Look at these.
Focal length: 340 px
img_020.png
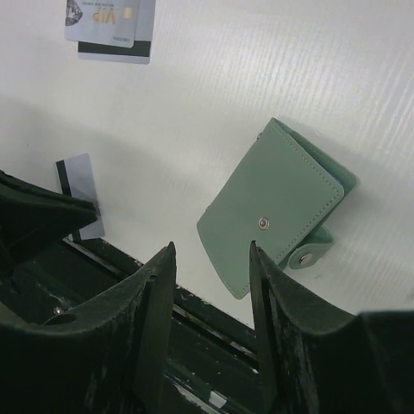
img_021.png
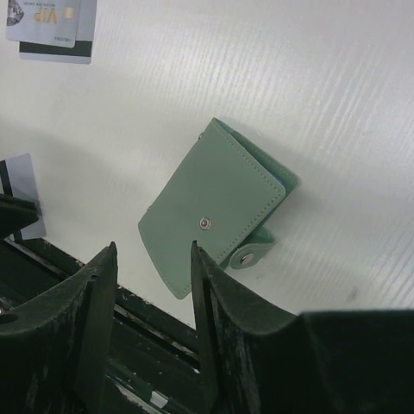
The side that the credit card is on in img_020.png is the left.
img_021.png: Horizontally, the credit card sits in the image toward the left.
